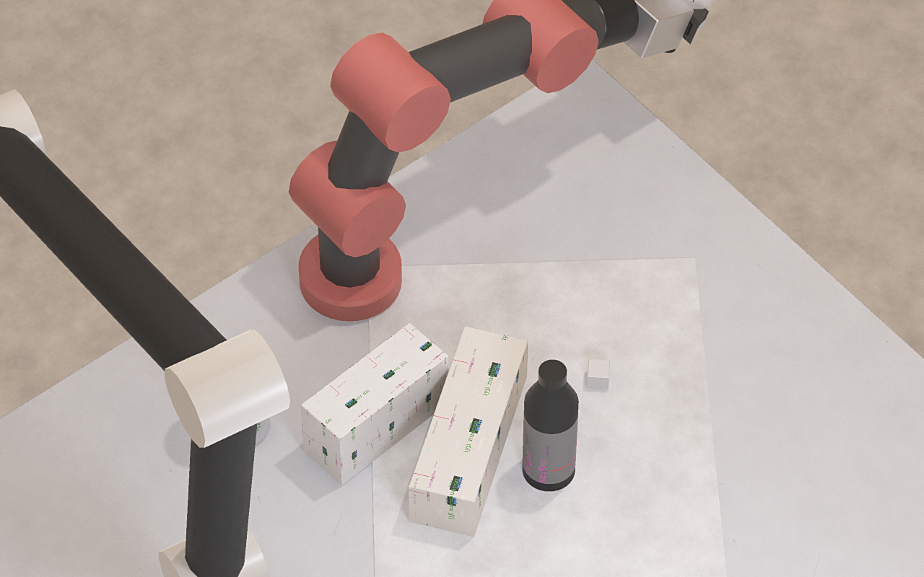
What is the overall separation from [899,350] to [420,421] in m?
0.55

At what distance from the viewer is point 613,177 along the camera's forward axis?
12.477ft

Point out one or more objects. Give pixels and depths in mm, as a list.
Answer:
- box (468, 431): 3500 mm

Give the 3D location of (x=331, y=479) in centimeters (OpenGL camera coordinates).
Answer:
(-14.1, -20.7, -354.8)

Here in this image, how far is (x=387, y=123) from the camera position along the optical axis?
3.45m

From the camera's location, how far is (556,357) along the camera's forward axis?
3.65 metres

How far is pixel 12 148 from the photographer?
3.23 m

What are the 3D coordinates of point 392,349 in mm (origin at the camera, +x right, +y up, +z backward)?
(-75, -66, -3541)

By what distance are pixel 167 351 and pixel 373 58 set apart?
2.034 ft

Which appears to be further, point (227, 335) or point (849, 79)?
point (849, 79)

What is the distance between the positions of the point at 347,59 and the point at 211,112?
5.278ft

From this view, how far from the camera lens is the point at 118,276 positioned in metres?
3.04

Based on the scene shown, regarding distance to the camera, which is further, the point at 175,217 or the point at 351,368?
the point at 175,217

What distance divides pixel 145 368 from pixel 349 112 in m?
0.38

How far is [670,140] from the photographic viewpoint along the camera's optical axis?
3837 mm

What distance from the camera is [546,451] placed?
347.5cm

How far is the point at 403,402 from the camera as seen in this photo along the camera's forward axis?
352.7 cm

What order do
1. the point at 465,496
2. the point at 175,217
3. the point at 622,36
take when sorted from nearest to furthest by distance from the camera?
the point at 465,496 < the point at 622,36 < the point at 175,217
